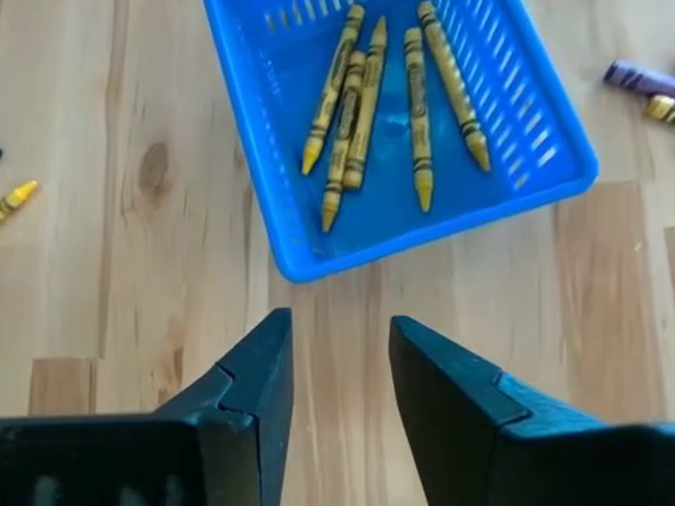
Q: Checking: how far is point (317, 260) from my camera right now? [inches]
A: 8.0 in
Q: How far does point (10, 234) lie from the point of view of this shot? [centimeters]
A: 25.0 cm
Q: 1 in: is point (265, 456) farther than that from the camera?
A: yes
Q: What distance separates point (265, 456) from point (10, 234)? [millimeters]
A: 260 mm
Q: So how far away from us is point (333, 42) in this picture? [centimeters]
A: 23.9 cm
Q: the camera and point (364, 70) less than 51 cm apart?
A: yes
